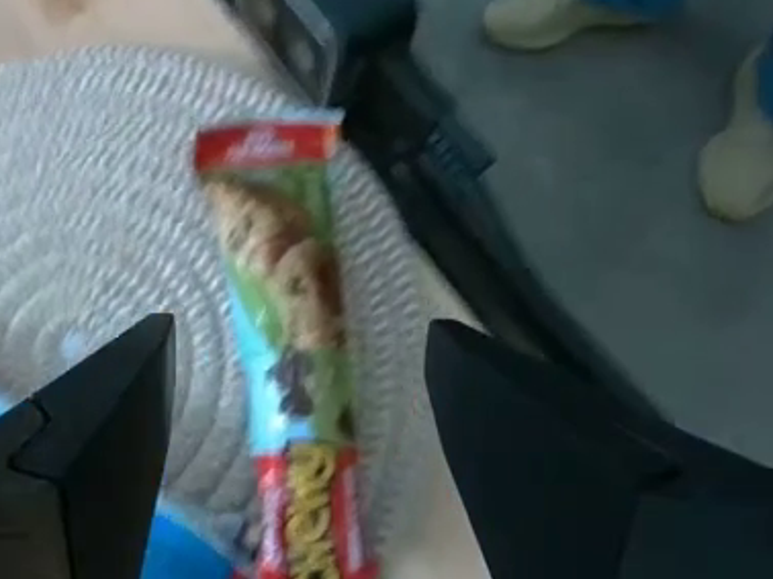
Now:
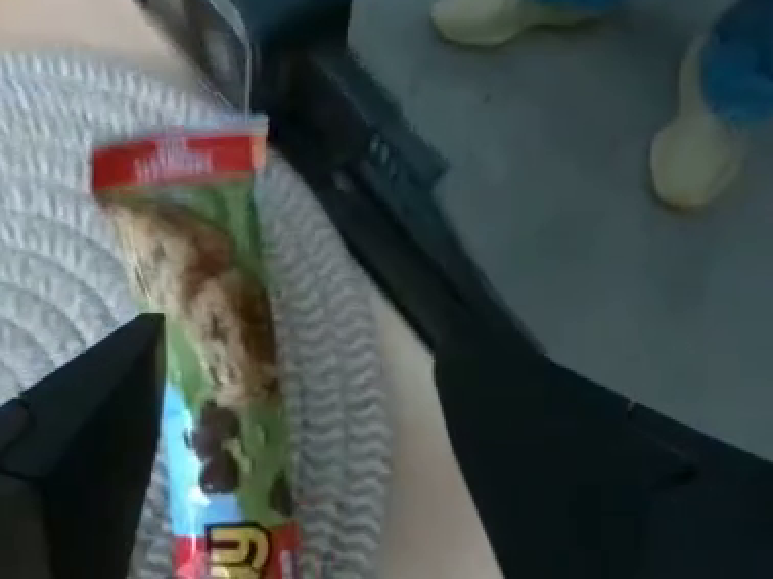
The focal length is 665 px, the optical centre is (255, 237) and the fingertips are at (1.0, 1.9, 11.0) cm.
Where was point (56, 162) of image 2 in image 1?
[157, 144]
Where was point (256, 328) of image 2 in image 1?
[329, 288]
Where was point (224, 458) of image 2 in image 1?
[299, 392]
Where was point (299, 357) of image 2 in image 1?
[361, 317]
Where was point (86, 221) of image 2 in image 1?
[182, 195]
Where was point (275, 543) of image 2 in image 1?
[339, 461]
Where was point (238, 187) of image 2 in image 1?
[313, 170]
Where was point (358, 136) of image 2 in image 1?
[418, 130]
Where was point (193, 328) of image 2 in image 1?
[276, 286]
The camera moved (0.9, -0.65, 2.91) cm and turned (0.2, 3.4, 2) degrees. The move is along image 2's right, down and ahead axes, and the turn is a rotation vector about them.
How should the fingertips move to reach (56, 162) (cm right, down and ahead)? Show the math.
In image 1: (157, 144)
Lens distortion: small
With the camera's turn undone = (157, 144) rotated by (-0.2, -3.4, -2) degrees = (113, 150)
Parallax in x = 113 - 56 = 57 px
Pixels from centre = 113 - 255 = -142 px
Depth = (focal length * move right - pixels from centre * move ahead) / parallax = (665 * 0.9 - (-142) * 2.91) / 57 = (598.5 - (-413.22)) / 57 = 1011.72 / 57 = 17.7 cm
Right of the camera = (x - centre x) * depth / focal length = (56 - 255) * 17.7 / 665 = -5.3 cm
Down from the camera = (y - centre y) * depth / focal length = (162 - 237) * 17.7 / 665 = -2.0 cm
From the fingertips = (right, down, depth) - fingertips = (-5.3, -2.0, 17.7) - (1.0, 1.9, 11.0) = (-6.3, -3.9, 6.7) cm
If I closed now, would that point be between the fingertips? no
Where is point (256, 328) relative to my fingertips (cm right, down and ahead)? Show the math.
In image 1: (329, 288)
Lens distortion: small
With the camera's turn undone = (329, 288) rotated by (-0.2, -3.4, -2) degrees = (291, 288)
Parallax in y = 288 - 328 = -40 px
Pixels from centre = 288 - 237 = 51 px
Depth = (focal length * move down - pixels from centre * move ahead) / parallax = (665 * (-0.65) - 51 * 2.91) / (-40) = (-432.25 - 148.41) / (-40) = -580.66 / (-40) = 14.5 cm
Right of the camera = (x - centre x) * depth / focal length = (256 - 255) * 14.5 / 665 = 0.0 cm
Down from the camera = (y - centre y) * depth / focal length = (328 - 237) * 14.5 / 665 = 2.0 cm
From the fingertips = (right, down, depth) - fingertips = (0.0, 2.0, 14.5) - (1.0, 1.9, 11.0) = (-1.0, 0.1, 3.5) cm
If I closed now, would that point be between the fingertips? no
